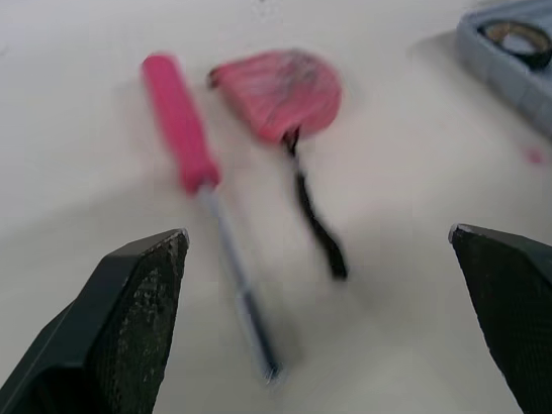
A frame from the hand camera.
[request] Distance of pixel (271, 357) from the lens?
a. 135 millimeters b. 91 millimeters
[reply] a.
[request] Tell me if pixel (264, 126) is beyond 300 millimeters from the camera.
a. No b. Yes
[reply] a.
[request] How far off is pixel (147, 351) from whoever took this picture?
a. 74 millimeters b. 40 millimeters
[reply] a.
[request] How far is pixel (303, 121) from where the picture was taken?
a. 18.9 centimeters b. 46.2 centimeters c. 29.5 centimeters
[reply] a.
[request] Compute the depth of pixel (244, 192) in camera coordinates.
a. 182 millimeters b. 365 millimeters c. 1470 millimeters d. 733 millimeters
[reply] a.
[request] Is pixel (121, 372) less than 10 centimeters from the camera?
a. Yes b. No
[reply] a.
